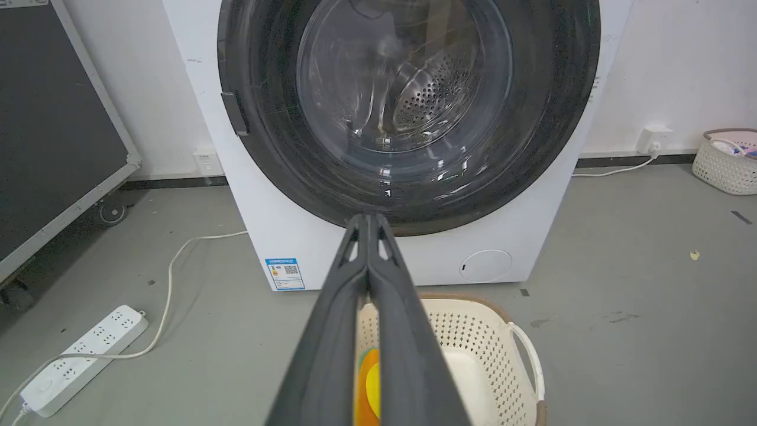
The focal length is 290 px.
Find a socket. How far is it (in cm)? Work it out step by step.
Position in the image: (655, 136)
Edges: (639, 136), (667, 143)
Apparent span = √((667 − 639)² + (143 − 136)²) = 29 px
Real span ≈ 10.5 cm
Distance from the camera = focal length × real span ÷ apparent span = 290 × 10.5 ÷ 29 = 105.0 cm
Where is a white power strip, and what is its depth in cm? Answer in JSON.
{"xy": [69, 373], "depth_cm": 55.7}
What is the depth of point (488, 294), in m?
0.685
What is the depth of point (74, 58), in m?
0.802
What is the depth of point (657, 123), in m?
0.993
